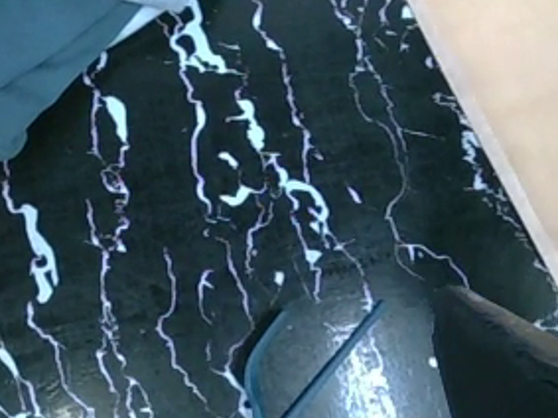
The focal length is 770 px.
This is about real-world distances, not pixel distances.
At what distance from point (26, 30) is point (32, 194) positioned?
8.5 cm

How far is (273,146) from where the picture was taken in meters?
0.414

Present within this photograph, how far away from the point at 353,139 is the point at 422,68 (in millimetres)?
56

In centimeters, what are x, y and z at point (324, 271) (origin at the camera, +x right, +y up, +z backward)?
(2.3, -3.2, -40.5)

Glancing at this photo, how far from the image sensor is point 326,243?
40.8 centimetres

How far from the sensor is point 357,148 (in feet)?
1.369

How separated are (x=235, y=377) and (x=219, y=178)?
10.4 centimetres

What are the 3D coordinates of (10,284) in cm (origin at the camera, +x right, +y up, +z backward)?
(-14.0, -3.9, -39.1)

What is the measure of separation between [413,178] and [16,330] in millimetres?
223

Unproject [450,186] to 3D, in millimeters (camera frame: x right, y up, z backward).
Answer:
(91, 12, -418)

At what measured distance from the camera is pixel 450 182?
0.418 meters

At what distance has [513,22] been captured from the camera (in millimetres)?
435

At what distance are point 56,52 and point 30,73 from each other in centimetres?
1.7

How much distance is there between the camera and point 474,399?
0.436 ft

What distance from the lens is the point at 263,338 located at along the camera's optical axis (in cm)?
39.3

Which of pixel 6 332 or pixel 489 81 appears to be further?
pixel 489 81

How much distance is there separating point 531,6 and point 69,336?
0.309m

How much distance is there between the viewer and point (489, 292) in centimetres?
41.1

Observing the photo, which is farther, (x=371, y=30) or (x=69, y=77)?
(x=371, y=30)

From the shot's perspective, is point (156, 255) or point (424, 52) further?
point (424, 52)

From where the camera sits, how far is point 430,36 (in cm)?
43.0
